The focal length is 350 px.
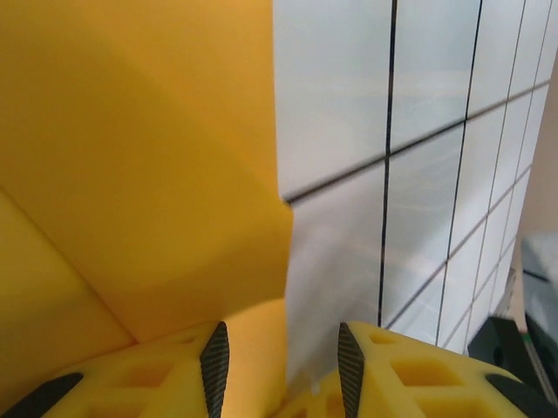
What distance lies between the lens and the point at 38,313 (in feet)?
0.20

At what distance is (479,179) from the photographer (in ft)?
0.87

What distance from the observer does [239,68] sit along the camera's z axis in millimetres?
81

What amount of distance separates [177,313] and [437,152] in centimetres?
16.3

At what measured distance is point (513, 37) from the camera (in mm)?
249

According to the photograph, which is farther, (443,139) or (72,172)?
(443,139)

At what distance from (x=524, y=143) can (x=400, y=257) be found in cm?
29.0

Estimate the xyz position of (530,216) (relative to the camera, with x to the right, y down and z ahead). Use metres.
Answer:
(0.392, 0.008, 0.529)

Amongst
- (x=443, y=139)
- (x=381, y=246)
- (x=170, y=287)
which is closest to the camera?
(x=170, y=287)

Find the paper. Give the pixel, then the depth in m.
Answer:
[139,157], 0.069 m

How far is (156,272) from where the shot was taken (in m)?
0.08

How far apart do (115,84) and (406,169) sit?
5.39 inches

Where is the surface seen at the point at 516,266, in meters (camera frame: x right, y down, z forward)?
(0.397, 0.091, 0.567)

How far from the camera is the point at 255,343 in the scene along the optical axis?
10.8 cm

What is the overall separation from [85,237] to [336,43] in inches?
3.51

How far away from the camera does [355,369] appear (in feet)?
0.26

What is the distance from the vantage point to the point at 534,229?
1.743 ft

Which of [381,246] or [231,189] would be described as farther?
[381,246]
